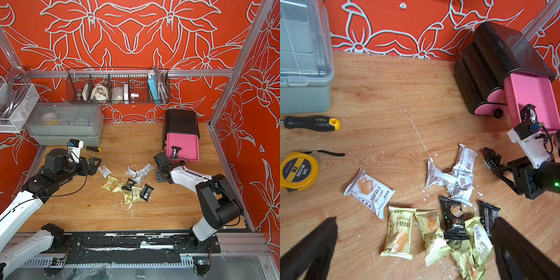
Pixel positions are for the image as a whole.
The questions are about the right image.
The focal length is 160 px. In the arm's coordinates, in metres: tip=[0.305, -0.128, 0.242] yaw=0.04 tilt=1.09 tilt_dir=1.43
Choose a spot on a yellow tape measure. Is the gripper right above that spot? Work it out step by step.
Yellow tape measure: at (295, 171)
Where the gripper would land: (369, 239)
Gap right in the picture ≈ -0.141 m
Gap up in the picture ≈ 0.090 m
Picture right, in the arm's axes = (cos(yaw), sin(yaw)) = (cos(0.04), sin(0.04)) = (0.999, 0.040)
Picture up, in the arm's axes = (-sin(yaw), cos(yaw)) = (-0.040, 0.999)
Move = gap right × picture right + gap up × picture up = -0.141 × (0.999, 0.040) + 0.090 × (-0.040, 0.999) = (-0.144, 0.084) m
New position = tip + move = (0.305, -0.128) + (-0.144, 0.084) = (0.161, -0.044) m
Length of the move = √((-0.144)² + 0.084²) = 0.167 m
Lined up (within 0.02 m)? 0.167 ≥ 0.02, so no
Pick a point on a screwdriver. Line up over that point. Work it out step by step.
Screwdriver: at (307, 122)
Where the gripper would land: (369, 239)
Gap right in the picture ≈ -0.152 m
Gap up in the picture ≈ 0.183 m
Picture right, in the arm's axes = (cos(yaw), sin(yaw)) = (cos(0.04), sin(0.04)) = (0.999, 0.040)
Picture up, in the arm's axes = (-sin(yaw), cos(yaw)) = (-0.040, 0.999)
Move = gap right × picture right + gap up × picture up = -0.152 × (0.999, 0.040) + 0.183 × (-0.040, 0.999) = (-0.159, 0.177) m
New position = tip + move = (0.305, -0.128) + (-0.159, 0.177) = (0.146, 0.049) m
Length of the move = √((-0.159)² + 0.177²) = 0.238 m
Already lined up (within 0.02 m)? 0.238 ≥ 0.02, so no
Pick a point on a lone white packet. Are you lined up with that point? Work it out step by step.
Lone white packet: at (369, 191)
Where the gripper would land: (369, 239)
Gap right in the picture ≈ -0.012 m
Gap up in the picture ≈ 0.071 m
Picture right, in the arm's axes = (cos(yaw), sin(yaw)) = (cos(0.04), sin(0.04)) = (0.999, 0.040)
Picture up, in the arm's axes = (-sin(yaw), cos(yaw)) = (-0.040, 0.999)
Move = gap right × picture right + gap up × picture up = -0.012 × (0.999, 0.040) + 0.071 × (-0.040, 0.999) = (-0.015, 0.070) m
New position = tip + move = (0.305, -0.128) + (-0.015, 0.070) = (0.290, -0.058) m
Length of the move = √((-0.015)² + 0.070²) = 0.072 m
Lined up (within 0.02 m)? 0.072 ≥ 0.02, so no
